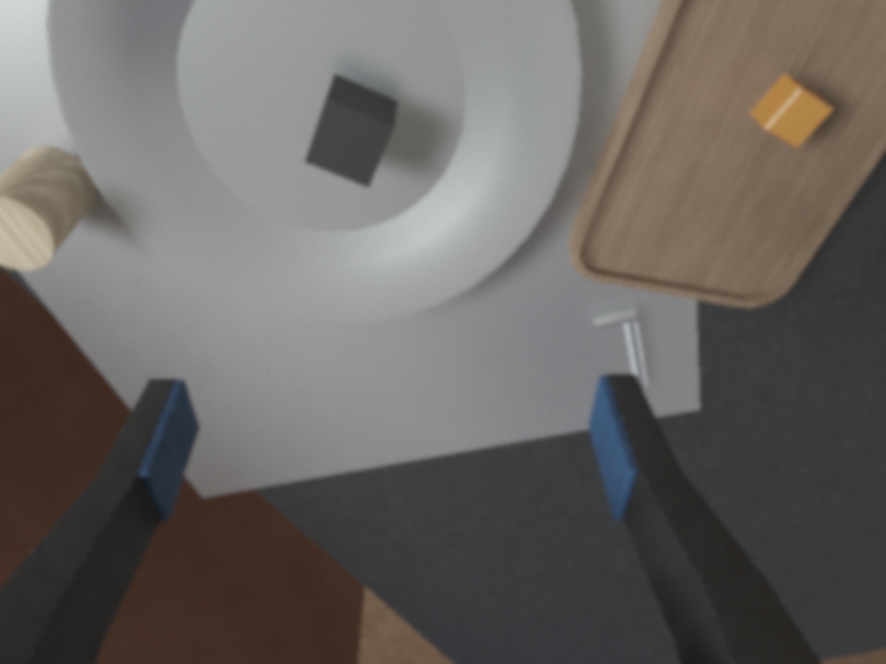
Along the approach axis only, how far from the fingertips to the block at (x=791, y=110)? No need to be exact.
0.22 metres
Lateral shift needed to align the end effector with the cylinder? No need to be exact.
left: 0.19 metres
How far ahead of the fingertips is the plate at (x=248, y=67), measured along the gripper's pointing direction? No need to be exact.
0.24 metres
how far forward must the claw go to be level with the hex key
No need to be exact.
0.24 metres
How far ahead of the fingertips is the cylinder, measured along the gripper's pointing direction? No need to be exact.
0.19 metres
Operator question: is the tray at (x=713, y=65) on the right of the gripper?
yes
